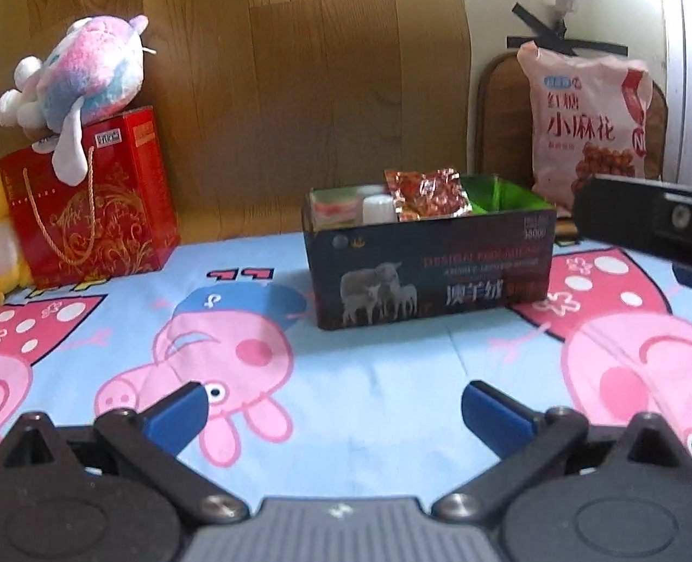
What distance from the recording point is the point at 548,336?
276mm

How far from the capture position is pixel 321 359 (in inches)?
11.19

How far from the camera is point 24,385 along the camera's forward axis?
0.266m

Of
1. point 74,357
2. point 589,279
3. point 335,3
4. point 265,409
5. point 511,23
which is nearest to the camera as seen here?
point 265,409

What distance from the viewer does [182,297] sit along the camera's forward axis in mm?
382

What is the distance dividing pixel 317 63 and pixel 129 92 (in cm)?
22.7

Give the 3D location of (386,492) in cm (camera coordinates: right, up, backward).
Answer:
(2.1, -10.7, -18.6)

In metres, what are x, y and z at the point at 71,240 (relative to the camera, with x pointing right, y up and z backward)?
(-0.339, 0.053, -0.418)

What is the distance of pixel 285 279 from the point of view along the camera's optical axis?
399mm

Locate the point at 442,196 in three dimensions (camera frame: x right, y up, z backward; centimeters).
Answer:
(9.0, 7.8, -36.4)

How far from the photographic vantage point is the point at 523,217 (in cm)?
28.4

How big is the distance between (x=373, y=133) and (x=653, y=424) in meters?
0.485

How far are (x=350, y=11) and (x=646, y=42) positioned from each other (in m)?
0.493

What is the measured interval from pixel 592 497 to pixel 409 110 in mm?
497

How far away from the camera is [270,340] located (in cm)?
30.9

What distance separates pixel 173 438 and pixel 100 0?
579mm

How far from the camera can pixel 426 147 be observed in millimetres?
515

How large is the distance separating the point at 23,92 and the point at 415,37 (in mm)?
495

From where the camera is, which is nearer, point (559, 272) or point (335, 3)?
point (559, 272)

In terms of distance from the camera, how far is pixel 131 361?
11.53 inches

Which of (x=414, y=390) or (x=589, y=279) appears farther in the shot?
(x=589, y=279)

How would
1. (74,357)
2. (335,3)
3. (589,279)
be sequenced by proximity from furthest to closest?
(335,3) > (589,279) > (74,357)
